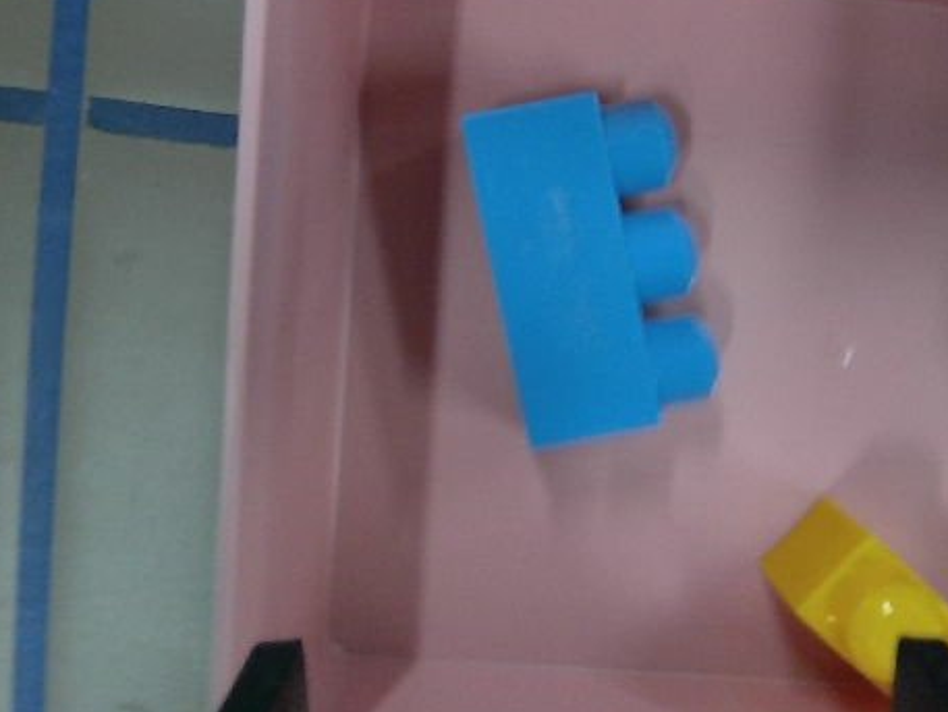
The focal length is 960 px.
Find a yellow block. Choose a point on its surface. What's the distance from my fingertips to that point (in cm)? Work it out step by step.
Where the fingertips would meet: pixel (604, 652), depth ≈ 16.0 cm
Yellow block: pixel (837, 573), depth ≈ 27.1 cm
Ahead = object depth − fingertip depth = 27.1 − 16.0 = 11.1 cm
Right of the fingertips ≈ 7.4 cm
Down from the fingertips ≈ 1.8 cm
Distance = √(ahead² + right² + down²) = √(11.1² + 7.4² + 1.8²) = 13.5 cm
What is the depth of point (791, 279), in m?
0.31
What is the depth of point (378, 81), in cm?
30.0
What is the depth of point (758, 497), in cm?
31.2
